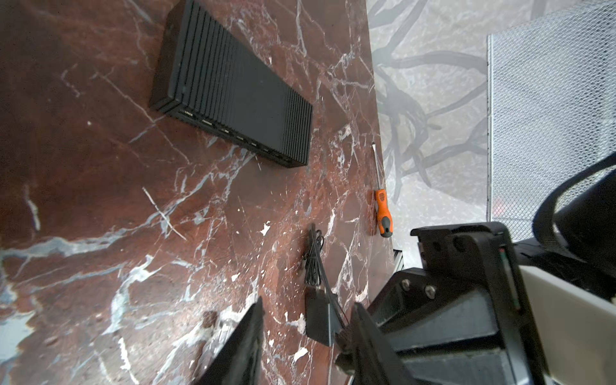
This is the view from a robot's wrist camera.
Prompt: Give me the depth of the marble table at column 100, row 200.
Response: 12.1cm.

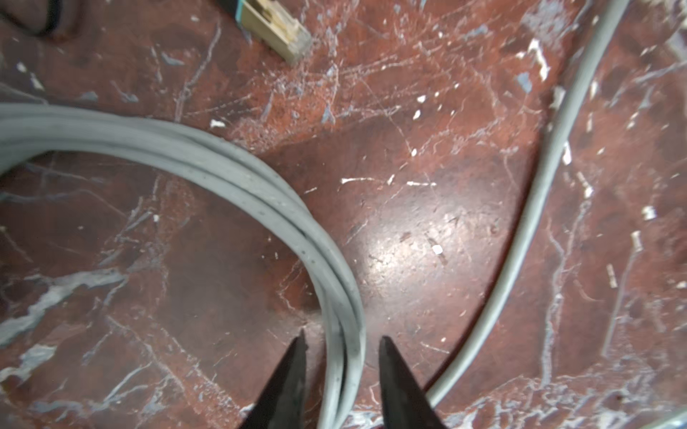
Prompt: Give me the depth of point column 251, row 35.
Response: 8.9cm.

